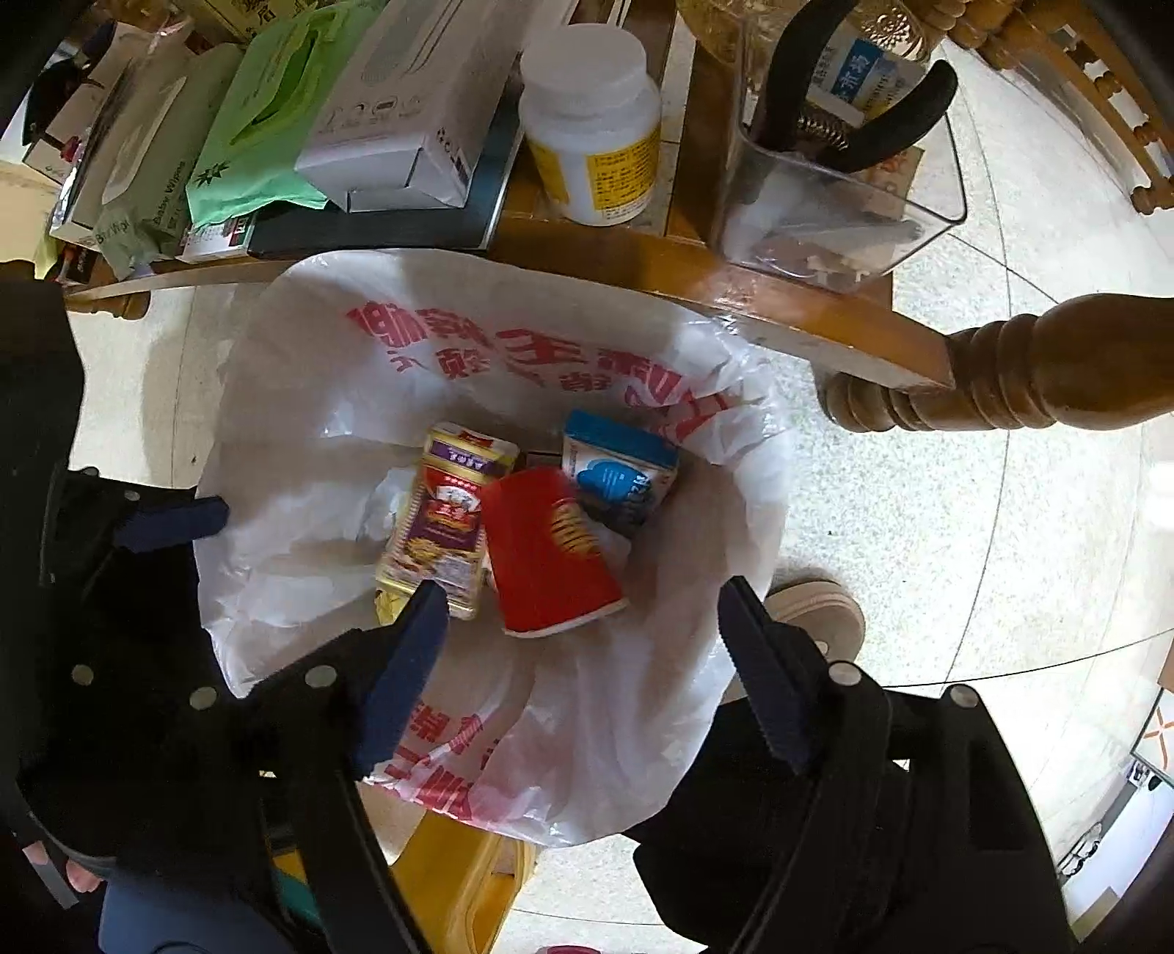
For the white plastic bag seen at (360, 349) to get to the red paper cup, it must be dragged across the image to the right.
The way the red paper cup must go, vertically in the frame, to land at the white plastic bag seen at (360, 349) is up.
